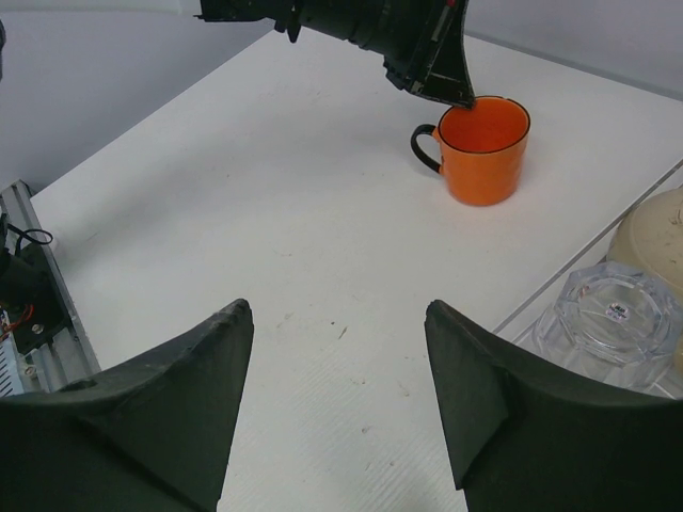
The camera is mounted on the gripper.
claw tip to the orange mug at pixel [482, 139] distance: 0.383 metres
